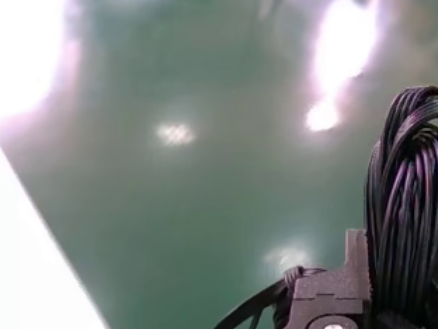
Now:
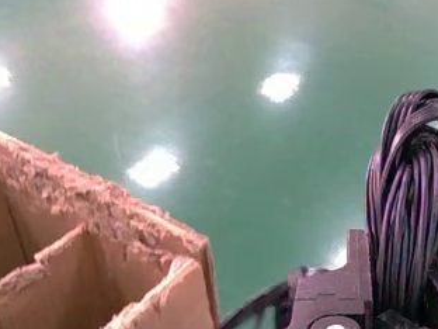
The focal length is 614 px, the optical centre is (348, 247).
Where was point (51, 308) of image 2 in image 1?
out of view
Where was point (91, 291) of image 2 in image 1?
out of view
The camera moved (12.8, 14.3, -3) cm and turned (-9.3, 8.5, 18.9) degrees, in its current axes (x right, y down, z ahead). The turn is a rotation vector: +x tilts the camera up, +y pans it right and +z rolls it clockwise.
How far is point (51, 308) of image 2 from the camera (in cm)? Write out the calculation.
In image 1: out of view, so can't triangulate
Depth by eye ~ 37.5 cm
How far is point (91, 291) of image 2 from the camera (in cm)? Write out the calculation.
In image 1: out of view, so can't triangulate
Depth by eye ~ 39.9 cm
